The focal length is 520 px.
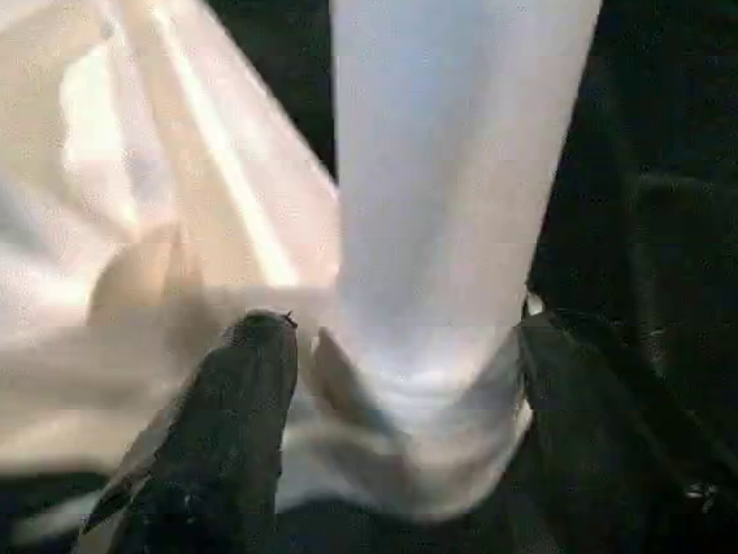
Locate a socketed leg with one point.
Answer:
(454, 168)

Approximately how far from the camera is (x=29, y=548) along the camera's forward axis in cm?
15.5

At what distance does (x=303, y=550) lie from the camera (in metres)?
0.147

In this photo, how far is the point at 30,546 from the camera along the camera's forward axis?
15.5cm

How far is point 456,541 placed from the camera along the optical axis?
14.7 cm
